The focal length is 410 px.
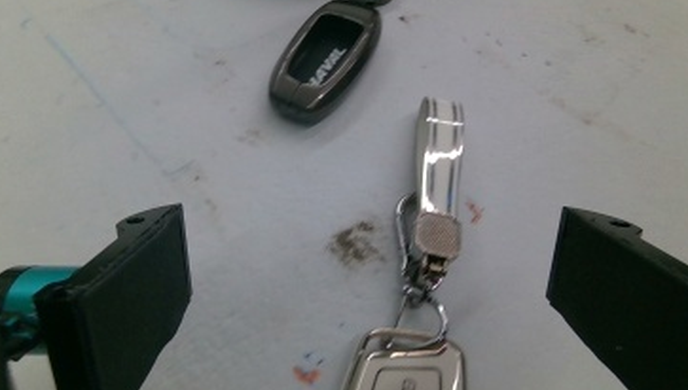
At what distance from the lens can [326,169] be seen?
0.614 ft

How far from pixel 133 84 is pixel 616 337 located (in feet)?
0.723

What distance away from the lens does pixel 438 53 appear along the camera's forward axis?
0.239 m

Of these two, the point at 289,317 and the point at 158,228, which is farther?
the point at 289,317

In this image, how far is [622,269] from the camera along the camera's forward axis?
0.078 m

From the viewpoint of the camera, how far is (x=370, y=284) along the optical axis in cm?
15.9

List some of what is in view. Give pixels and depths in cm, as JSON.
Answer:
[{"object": "dark key fob", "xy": [325, 61], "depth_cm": 20.3}]

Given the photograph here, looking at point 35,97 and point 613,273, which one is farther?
point 35,97

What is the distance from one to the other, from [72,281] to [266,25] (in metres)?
0.211

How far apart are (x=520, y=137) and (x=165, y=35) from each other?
0.199m

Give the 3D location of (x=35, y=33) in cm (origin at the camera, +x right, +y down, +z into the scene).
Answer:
(-17.1, -9.0, 22.1)

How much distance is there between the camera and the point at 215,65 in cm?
21.8

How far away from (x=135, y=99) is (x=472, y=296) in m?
0.181

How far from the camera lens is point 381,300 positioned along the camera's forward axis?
0.157m

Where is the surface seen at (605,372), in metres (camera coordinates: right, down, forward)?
(0.094, 0.064, 0.150)

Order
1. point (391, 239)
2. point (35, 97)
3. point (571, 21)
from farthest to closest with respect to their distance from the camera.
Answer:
point (571, 21) → point (35, 97) → point (391, 239)

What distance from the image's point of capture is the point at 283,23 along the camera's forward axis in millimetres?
242

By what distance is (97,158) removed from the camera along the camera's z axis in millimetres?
180
